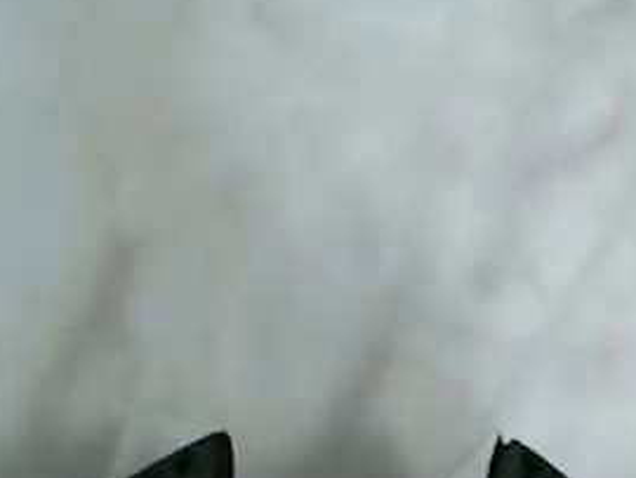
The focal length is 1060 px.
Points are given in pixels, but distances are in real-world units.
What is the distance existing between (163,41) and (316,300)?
0.042 m

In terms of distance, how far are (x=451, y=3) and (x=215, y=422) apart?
2.82 inches

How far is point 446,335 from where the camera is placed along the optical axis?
0.145 m

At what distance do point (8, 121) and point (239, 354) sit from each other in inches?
1.73

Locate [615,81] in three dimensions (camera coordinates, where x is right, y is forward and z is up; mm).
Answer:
(44, 163, 23)

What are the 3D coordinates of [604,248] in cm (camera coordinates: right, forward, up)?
(4.1, 15.4, -0.1)

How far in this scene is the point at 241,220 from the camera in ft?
0.478

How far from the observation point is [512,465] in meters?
0.124

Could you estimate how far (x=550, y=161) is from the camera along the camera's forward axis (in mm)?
157

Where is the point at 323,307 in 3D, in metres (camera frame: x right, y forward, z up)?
(0.001, 0.144, -0.009)

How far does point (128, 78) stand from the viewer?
5.88 inches

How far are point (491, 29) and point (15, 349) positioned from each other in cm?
8.3

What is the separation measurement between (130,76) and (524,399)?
2.75 inches

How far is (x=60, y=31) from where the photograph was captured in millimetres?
150

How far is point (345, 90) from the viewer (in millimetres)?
155

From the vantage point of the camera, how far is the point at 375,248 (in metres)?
0.148

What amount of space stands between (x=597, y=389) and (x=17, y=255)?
0.264 feet

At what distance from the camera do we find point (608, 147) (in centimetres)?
15.9
